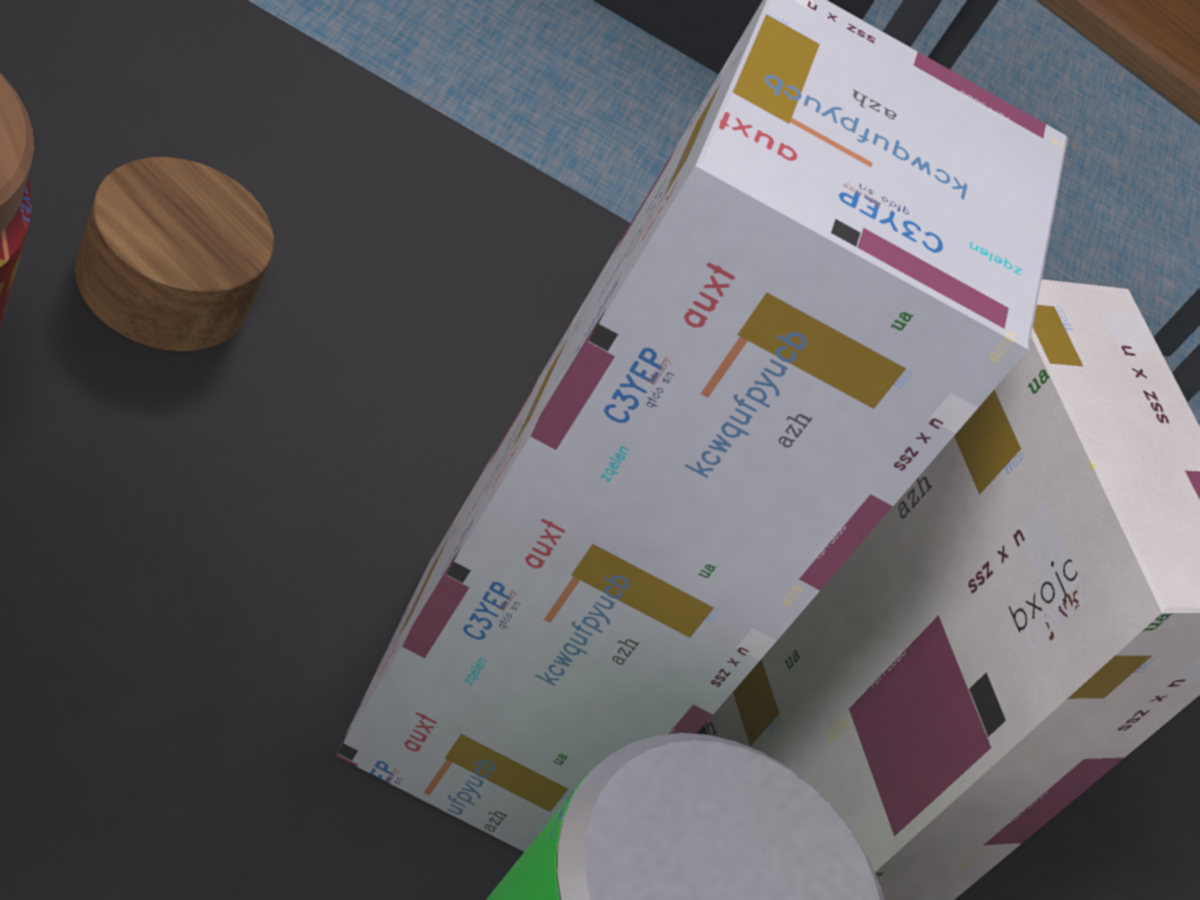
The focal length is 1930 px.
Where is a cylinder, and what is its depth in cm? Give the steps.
Location: (173, 253)
Endpoints: (144, 343), (203, 165)
Size in pixels = sqrt((203 - 144)^2 + (343 - 165)^2) = 188 px
True size ≈ 5.7 cm
Distance from the camera = focal length * true size / size in pixels = 1930 * 5.7 / 188 = 58.5 cm
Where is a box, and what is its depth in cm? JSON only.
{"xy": [720, 415], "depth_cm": 38.0}
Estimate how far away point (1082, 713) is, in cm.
42.3
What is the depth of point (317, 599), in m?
0.52
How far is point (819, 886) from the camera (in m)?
0.39
